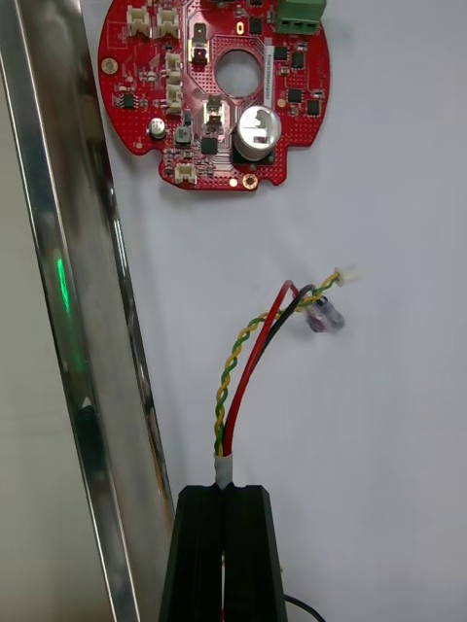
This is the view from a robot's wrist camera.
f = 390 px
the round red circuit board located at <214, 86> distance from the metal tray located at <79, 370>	5 in
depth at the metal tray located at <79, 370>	6 in
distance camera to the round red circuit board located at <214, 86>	6 in
